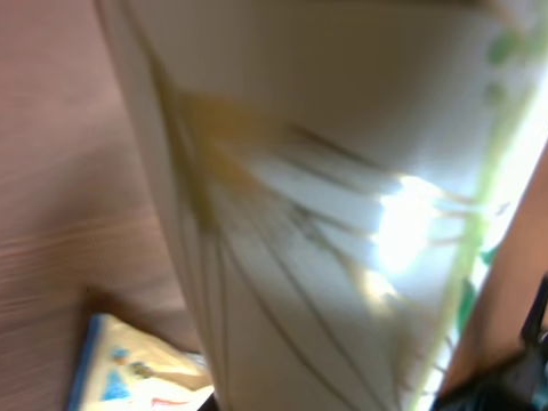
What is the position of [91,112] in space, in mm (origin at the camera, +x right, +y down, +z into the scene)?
(-175, -90, 375)

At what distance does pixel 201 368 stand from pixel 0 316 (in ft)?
0.625

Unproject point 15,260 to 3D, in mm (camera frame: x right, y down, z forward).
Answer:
(-236, 51, 360)

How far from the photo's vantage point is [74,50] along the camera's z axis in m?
0.369

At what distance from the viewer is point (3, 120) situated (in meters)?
0.354

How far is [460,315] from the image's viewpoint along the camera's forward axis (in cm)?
52.1

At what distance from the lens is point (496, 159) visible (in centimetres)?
53.3

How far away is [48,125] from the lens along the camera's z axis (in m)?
0.364

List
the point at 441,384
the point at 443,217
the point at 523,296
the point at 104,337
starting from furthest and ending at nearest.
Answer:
the point at 523,296
the point at 441,384
the point at 443,217
the point at 104,337

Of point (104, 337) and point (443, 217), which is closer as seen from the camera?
point (104, 337)

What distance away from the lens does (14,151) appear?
1.171 feet

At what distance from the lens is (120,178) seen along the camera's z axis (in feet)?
1.260

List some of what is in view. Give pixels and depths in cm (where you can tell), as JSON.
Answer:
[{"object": "yellow packet", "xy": [136, 365], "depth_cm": 35.0}, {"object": "cream tube", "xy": [328, 217]}]

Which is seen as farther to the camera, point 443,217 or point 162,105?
point 443,217

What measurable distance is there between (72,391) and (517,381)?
0.591 meters

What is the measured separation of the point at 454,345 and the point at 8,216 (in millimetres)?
567

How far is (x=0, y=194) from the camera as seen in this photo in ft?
1.166

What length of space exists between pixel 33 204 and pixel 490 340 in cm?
63.0
